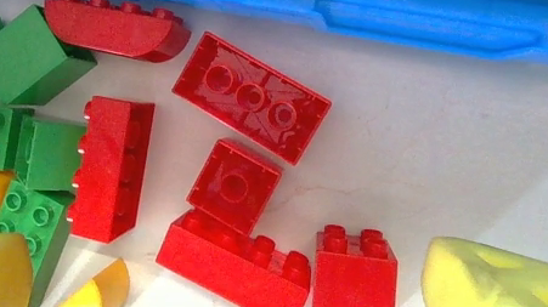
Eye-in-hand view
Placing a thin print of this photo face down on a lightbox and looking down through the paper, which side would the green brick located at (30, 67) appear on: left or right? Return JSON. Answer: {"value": "right"}
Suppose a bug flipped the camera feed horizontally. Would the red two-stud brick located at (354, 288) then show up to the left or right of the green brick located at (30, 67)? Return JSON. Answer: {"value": "left"}
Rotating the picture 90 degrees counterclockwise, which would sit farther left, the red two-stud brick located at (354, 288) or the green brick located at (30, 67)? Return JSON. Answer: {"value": "the green brick"}
